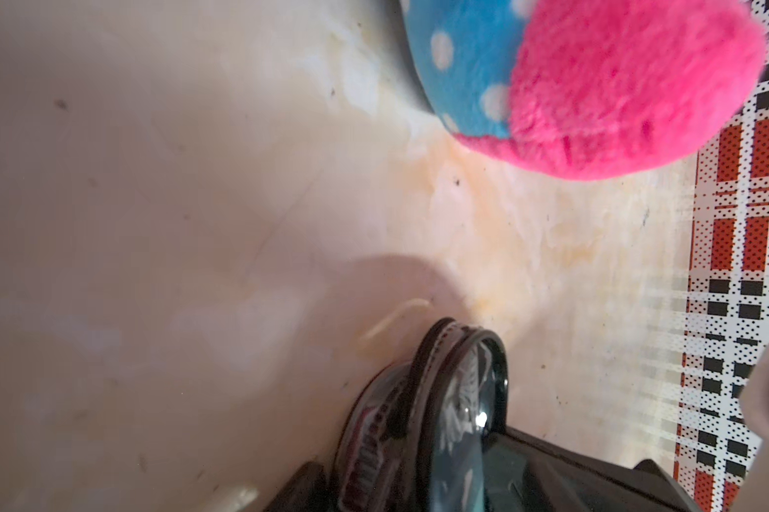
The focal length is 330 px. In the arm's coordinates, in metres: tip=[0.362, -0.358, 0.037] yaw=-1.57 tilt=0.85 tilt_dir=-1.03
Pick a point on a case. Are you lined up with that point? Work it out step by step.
Case: at (453, 407)
Going straight down, the gripper lands at: (423, 479)
Error right in the image ≈ 0.008 m
Error up in the image ≈ 0.019 m
Image right, in the arm's axes = (cos(yaw), sin(yaw)) = (cos(-1.57), sin(-1.57)) = (0.001, -1.000)
Image up, in the arm's axes = (-sin(yaw), cos(yaw)) = (1.000, 0.001)
Move = error right × image right + error up × image up = 0.008 × (0.001, -1.000) + 0.019 × (1.000, 0.001) = (0.019, -0.008) m
Target = tip + move = (0.362, -0.358) + (0.019, -0.008) = (0.381, -0.366) m
Length of the move = √(0.019² + (-0.008)²) = 0.021 m
Lined up (within 0.02 m)? 0.021 ≥ 0.02, so no
